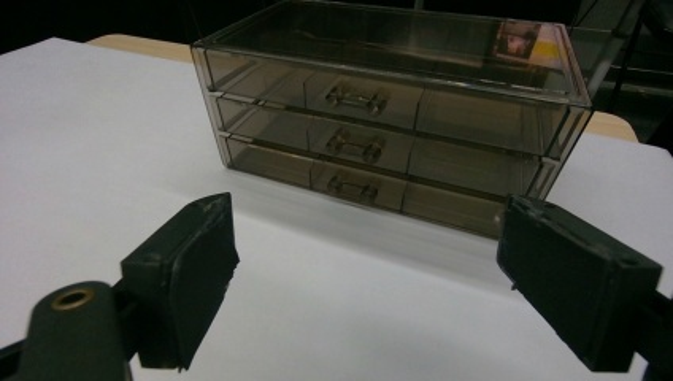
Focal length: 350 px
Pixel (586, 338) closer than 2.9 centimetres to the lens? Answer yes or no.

No.

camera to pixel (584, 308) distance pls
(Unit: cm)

About 6.9 centimetres.

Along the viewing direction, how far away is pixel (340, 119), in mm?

About 218 millimetres.

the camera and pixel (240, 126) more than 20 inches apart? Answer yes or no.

No.

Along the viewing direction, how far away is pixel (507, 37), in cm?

About 25.9 centimetres.

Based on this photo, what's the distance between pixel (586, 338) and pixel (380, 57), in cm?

About 27.5 centimetres.

